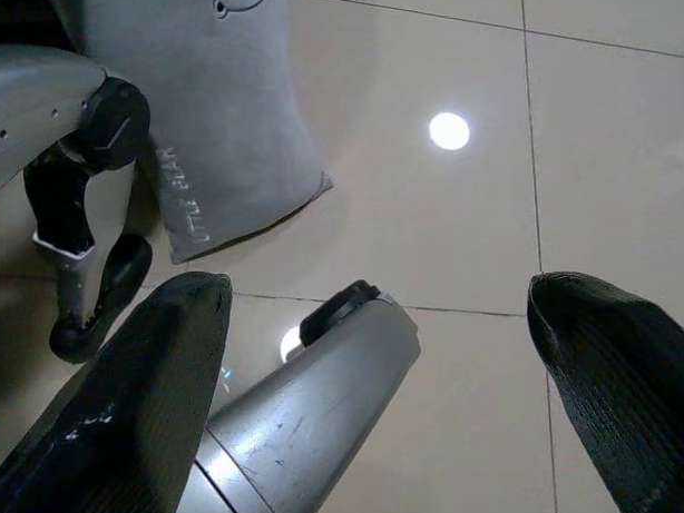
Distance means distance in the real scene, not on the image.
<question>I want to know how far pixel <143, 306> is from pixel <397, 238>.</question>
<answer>63.2 cm</answer>
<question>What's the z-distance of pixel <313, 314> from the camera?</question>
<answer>35.1 cm</answer>
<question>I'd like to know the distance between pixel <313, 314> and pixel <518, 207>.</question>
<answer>53.4 cm</answer>
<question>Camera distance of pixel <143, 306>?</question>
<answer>8.0 cm</answer>
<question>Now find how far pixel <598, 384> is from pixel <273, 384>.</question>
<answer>15.8 cm</answer>
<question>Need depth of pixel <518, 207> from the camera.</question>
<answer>76.0 cm</answer>
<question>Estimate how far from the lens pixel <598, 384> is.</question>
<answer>7.6 cm</answer>
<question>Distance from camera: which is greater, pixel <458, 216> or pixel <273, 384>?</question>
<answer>pixel <458, 216></answer>
